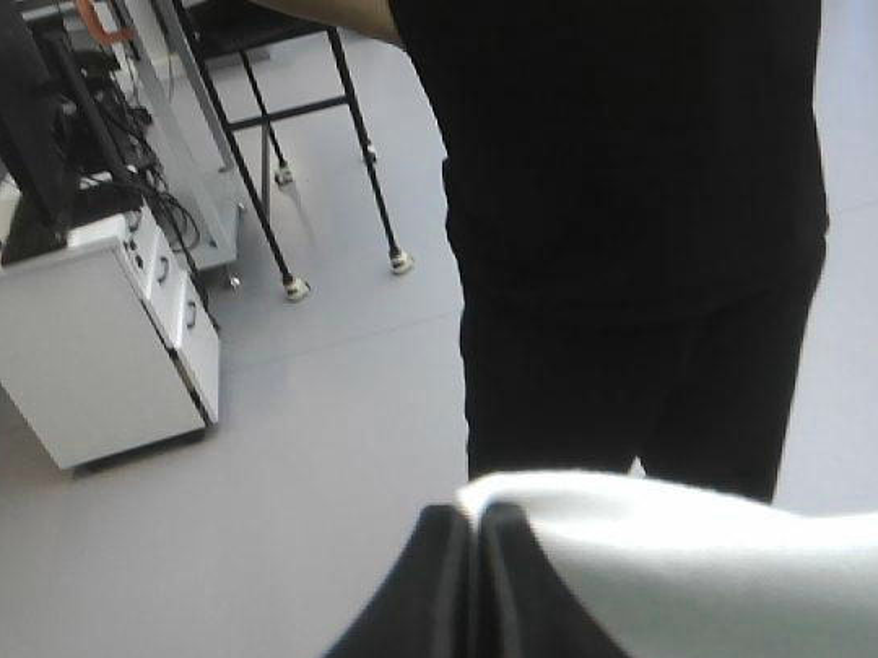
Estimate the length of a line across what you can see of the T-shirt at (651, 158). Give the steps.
True size ~ 29.1 cm
Endpoints: (447, 158), (820, 158)
Size in pixels = 820 - 447 = 373 px
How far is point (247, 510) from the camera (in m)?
1.765
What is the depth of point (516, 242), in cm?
61.7
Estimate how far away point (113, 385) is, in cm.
186.3
